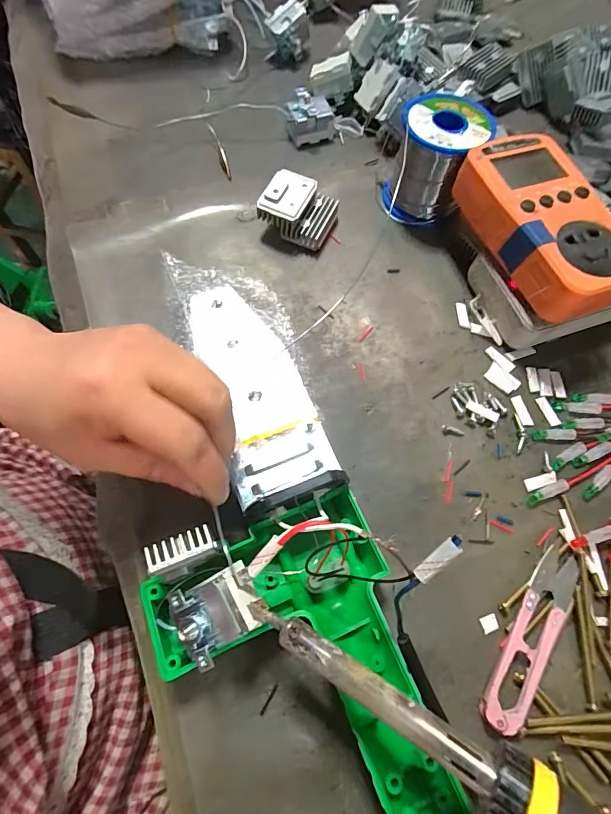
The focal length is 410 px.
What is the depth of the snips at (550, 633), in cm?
21.5
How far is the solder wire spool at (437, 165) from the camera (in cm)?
31.1
